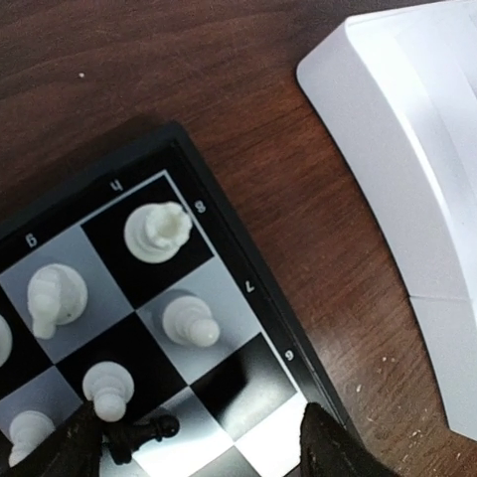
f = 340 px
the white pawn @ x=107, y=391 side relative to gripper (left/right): left
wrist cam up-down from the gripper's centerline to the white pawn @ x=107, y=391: up 1.6 cm
